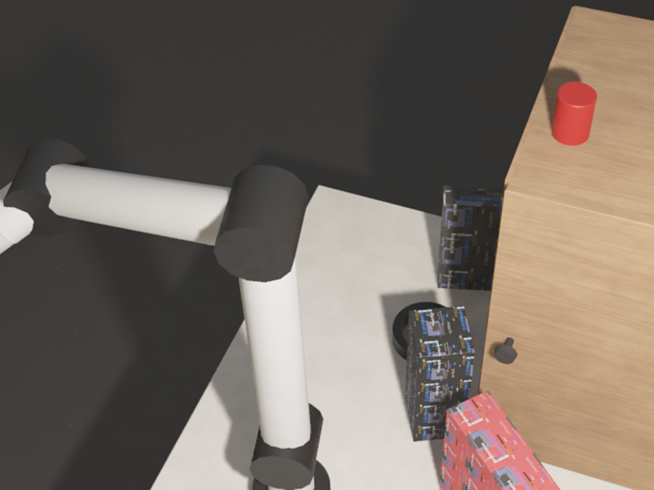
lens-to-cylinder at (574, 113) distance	1.2 m
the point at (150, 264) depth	2.8 m
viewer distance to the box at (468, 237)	1.6 m
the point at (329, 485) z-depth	1.5 m
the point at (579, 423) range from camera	1.4 m
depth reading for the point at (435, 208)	2.9 m
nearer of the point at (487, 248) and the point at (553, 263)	the point at (553, 263)
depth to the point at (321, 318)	1.7 m
